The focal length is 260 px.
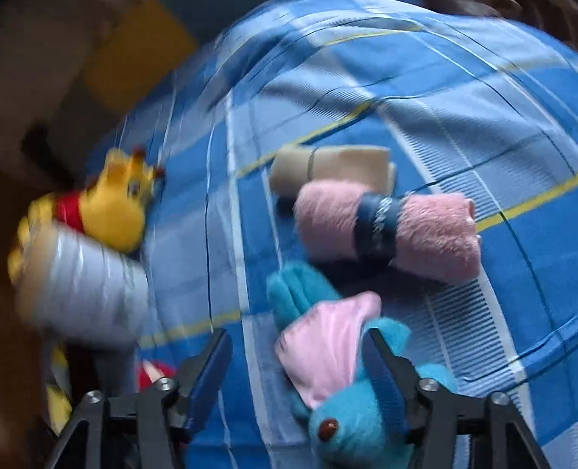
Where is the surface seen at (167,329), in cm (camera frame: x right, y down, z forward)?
(-12.9, 9.7, 23.8)

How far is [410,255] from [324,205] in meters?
0.061

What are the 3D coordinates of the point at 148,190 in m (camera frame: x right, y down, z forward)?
(-0.209, -0.070, 0.346)

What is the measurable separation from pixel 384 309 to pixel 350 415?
0.267ft

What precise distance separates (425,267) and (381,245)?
0.093 feet

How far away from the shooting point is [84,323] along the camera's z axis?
0.202 metres

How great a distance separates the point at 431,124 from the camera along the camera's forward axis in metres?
0.190

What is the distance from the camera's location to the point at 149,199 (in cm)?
35.5

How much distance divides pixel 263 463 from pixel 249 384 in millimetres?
66

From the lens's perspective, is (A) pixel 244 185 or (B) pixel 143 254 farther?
(B) pixel 143 254

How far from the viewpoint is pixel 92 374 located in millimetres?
276

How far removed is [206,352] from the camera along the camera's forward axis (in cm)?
9.1

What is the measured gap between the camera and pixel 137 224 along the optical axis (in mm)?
306

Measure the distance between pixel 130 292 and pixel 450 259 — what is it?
308mm

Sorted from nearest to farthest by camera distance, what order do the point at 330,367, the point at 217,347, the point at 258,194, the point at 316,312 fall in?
the point at 217,347 → the point at 330,367 → the point at 316,312 → the point at 258,194

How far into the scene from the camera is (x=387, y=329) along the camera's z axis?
0.398 feet

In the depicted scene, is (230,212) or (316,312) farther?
(230,212)

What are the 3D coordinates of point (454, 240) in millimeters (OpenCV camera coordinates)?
(87, 1, 118)

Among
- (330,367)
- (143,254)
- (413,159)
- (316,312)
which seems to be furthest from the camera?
(143,254)

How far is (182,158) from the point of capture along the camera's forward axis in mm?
381

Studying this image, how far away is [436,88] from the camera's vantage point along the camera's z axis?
0.210 metres

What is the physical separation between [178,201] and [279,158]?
175 millimetres

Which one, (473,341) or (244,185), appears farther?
(244,185)
